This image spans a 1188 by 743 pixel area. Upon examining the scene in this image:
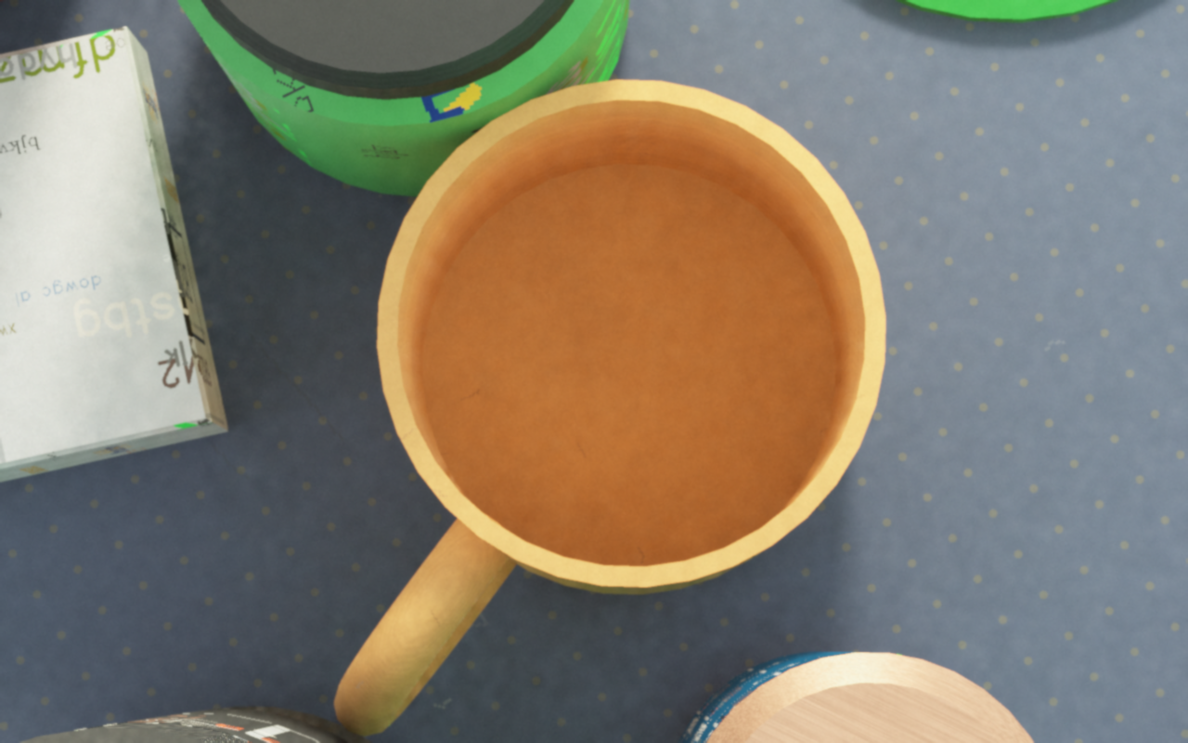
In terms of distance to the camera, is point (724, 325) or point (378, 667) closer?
point (378, 667)

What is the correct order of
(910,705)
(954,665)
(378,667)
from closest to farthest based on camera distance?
(910,705), (378,667), (954,665)

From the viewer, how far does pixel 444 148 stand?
1.986 ft

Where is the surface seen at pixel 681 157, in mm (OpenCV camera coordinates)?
(15, -35, 649)

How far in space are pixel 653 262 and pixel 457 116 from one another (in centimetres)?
9.7

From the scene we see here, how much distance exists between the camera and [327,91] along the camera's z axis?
0.572 m

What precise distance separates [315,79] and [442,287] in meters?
0.112

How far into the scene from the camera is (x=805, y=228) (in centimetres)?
63.4

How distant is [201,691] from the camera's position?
26.19 inches

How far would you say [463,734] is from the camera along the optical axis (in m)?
0.665

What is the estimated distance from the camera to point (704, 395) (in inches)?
26.15

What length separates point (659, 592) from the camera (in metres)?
0.666

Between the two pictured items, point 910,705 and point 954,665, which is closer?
point 910,705

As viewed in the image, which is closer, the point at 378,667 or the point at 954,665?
the point at 378,667

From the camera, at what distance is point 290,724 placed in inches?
23.55

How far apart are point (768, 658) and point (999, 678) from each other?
0.128ft

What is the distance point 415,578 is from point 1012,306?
0.425ft

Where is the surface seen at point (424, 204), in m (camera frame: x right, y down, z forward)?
(-0.025, -0.025, 0.588)

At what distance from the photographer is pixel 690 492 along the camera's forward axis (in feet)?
2.176

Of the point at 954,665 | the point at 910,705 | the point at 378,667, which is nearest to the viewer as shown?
the point at 910,705

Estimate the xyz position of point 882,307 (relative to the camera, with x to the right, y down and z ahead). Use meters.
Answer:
(0.043, -0.009, 0.587)

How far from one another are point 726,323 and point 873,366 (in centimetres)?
8.2

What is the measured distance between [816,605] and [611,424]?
4.6 centimetres
